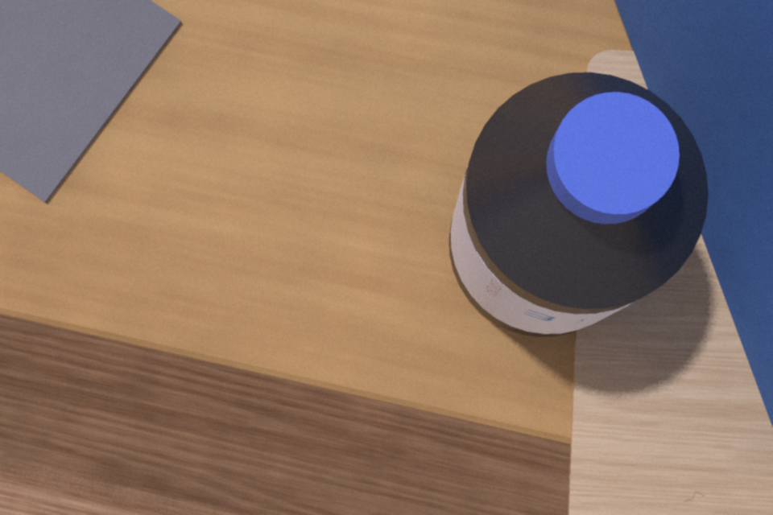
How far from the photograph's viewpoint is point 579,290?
12.13 inches

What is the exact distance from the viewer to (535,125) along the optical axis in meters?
0.303

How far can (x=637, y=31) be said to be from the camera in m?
0.411

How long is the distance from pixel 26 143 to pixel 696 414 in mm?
257

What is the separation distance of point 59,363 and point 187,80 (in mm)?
937

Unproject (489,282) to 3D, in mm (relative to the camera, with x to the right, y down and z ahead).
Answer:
(31, 7, 342)

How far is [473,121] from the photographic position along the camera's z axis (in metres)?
0.421

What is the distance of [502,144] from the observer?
31.0cm

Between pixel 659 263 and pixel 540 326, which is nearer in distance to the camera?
pixel 659 263

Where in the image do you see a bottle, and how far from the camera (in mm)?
[576, 203], 279 mm

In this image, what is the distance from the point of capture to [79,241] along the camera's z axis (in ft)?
1.360

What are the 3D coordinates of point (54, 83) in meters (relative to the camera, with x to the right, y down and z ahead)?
(-0.121, -0.063, 0.421)

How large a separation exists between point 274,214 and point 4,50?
0.381 feet

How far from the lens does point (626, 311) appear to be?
0.408m

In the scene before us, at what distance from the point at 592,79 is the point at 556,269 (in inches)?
2.17

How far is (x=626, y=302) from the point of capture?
31.3cm

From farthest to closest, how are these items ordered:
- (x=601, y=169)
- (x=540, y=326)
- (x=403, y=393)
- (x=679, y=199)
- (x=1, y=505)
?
1. (x=1, y=505)
2. (x=403, y=393)
3. (x=540, y=326)
4. (x=679, y=199)
5. (x=601, y=169)

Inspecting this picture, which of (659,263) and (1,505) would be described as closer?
(659,263)
